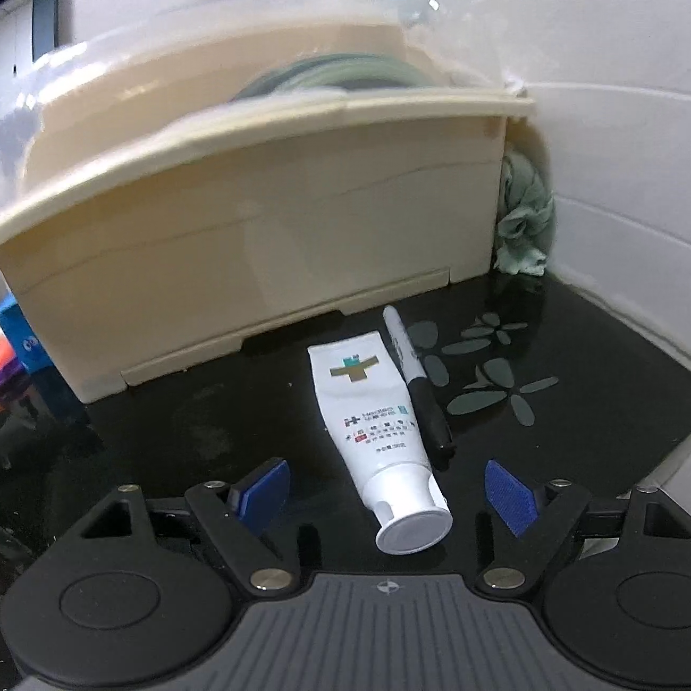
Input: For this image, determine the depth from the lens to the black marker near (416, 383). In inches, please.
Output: I'd say 8.8 in.
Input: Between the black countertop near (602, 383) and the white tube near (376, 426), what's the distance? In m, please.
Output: Just about 0.146 m.
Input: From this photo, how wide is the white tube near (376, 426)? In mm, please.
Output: Around 36 mm across.
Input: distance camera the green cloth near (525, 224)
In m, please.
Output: Roughly 0.310 m.
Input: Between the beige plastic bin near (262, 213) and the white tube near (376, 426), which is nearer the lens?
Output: Should be the white tube.
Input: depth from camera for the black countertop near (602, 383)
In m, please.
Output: Approximately 0.222 m.
